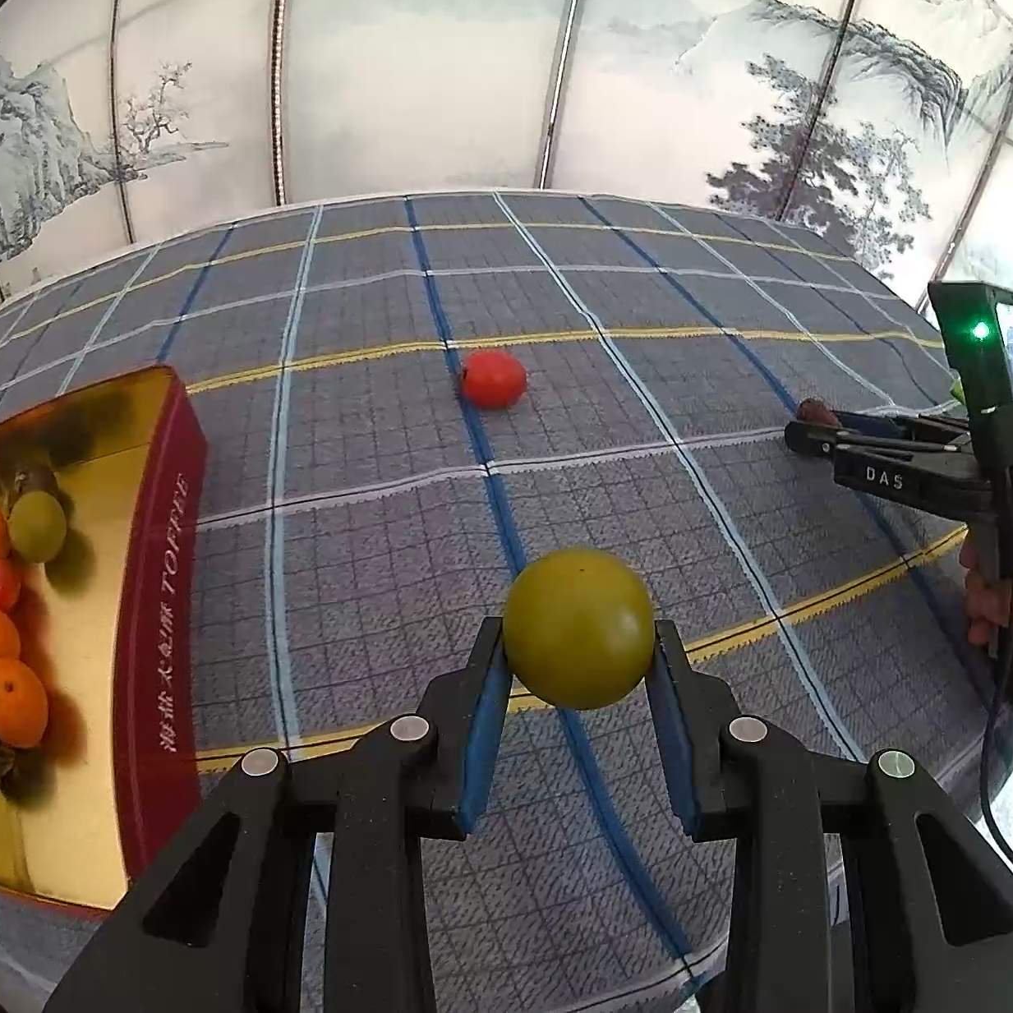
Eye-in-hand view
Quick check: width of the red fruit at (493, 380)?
The real-world width of the red fruit at (493, 380) is close to 3.3 cm.
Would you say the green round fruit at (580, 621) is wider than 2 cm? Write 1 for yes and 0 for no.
1
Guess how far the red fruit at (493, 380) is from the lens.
The distance between the lens and the red fruit at (493, 380) is 24.6 cm.
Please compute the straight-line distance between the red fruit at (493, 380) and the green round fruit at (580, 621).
The 3D distance between the red fruit at (493, 380) and the green round fruit at (580, 621) comes to 17.6 cm.
